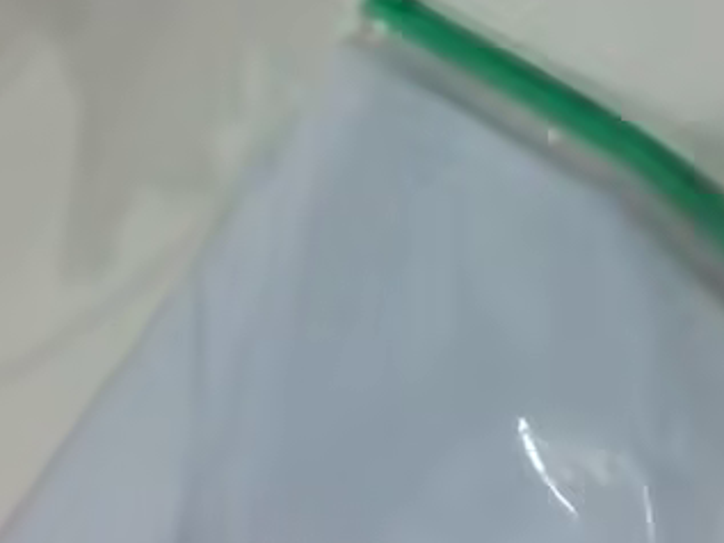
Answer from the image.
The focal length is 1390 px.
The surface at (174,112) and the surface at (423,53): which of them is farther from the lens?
the surface at (174,112)
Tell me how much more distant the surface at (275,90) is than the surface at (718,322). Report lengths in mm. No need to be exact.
about 113 mm
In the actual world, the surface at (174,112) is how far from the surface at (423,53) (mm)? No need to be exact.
about 93 mm
